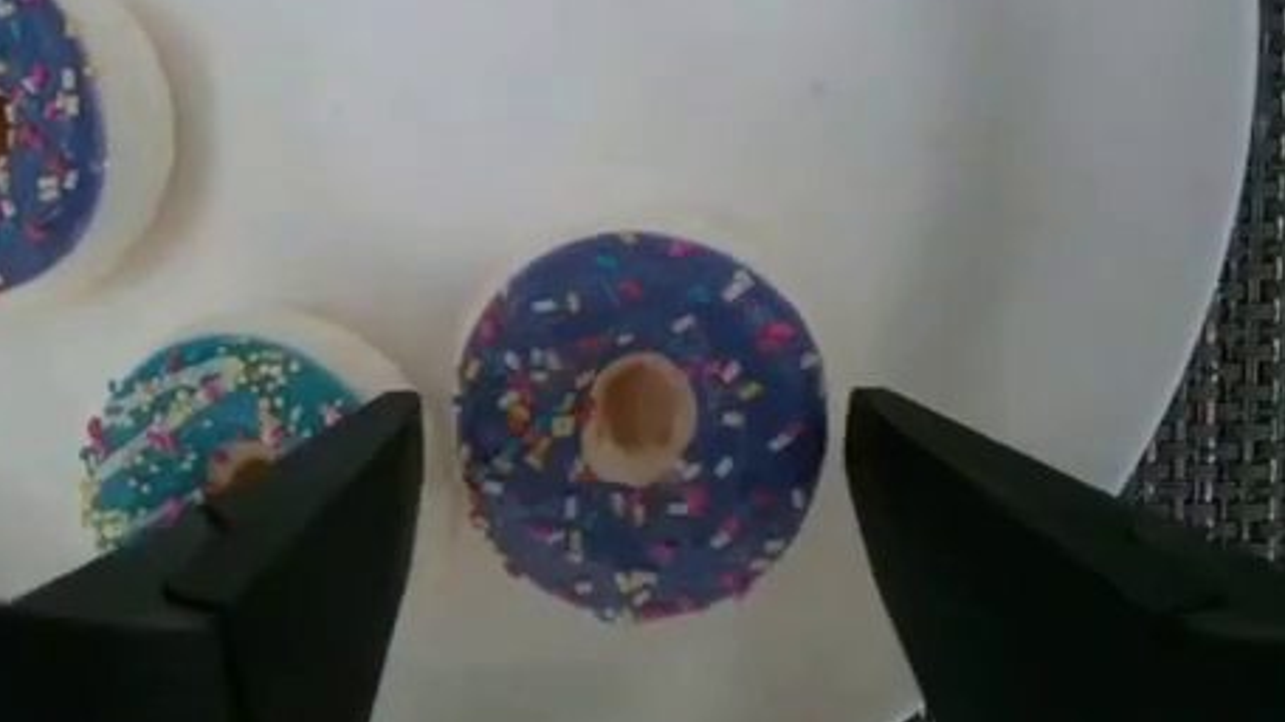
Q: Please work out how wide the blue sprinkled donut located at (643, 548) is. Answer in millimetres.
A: I'd put it at 43 mm.
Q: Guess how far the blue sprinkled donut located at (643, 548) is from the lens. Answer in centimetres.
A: That's 11.0 cm.
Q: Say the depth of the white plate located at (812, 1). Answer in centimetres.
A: Depth: 11.8 cm.
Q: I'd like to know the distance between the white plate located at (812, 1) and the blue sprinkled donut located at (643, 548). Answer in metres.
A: I get 0.073 m.
